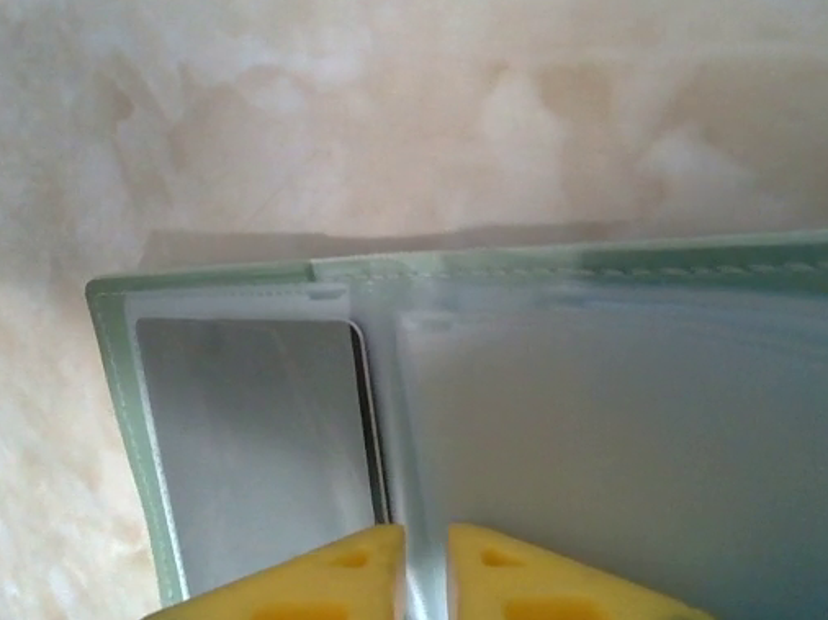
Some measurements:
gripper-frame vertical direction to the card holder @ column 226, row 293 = up
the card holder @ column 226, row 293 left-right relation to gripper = left
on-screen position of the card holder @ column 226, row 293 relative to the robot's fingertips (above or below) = above
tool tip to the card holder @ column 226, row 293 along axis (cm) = 3
